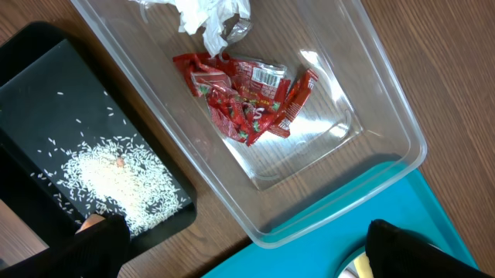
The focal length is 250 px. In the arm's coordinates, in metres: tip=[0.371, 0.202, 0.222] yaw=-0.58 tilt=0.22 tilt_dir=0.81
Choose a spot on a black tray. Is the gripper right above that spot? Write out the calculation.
Black tray: at (47, 69)
Spot straight below the gripper: (240, 126)
Error right in the image ≈ -0.226 m
Error up in the image ≈ 0.064 m
Image right, in the arm's axes = (cos(yaw), sin(yaw)) = (cos(-0.58), sin(-0.58)) = (0.836, -0.548)
Image up, in the arm's axes = (-sin(yaw), cos(yaw)) = (0.548, 0.836)
Move = error right × image right + error up × image up = -0.226 × (0.836, -0.548) + 0.064 × (0.548, 0.836) = (-0.154, 0.177) m
Goal = tip + move = (0.371, 0.202) + (-0.154, 0.177) = (0.217, 0.379) m
Distance to move = √((-0.154)² + 0.177²) = 0.235 m
Lined up (within 0.02 m)? 0.235 ≥ 0.02, so no
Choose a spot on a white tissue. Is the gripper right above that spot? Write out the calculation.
White tissue: at (203, 12)
Spot straight below the gripper: (240, 126)
Error right in the image ≈ -0.036 m
Error up in the image ≈ 0.116 m
Image right, in the arm's axes = (cos(yaw), sin(yaw)) = (cos(-0.58), sin(-0.58)) = (0.836, -0.548)
Image up, in the arm's axes = (-sin(yaw), cos(yaw)) = (0.548, 0.836)
Move = error right × image right + error up × image up = -0.036 × (0.836, -0.548) + 0.116 × (0.548, 0.836) = (0.033, 0.117) m
Goal = tip + move = (0.371, 0.202) + (0.033, 0.117) = (0.404, 0.319) m
Distance to move = √(0.033² + 0.117²) = 0.122 m
Lined up (within 0.02 m)? 0.122 ≥ 0.02, so no
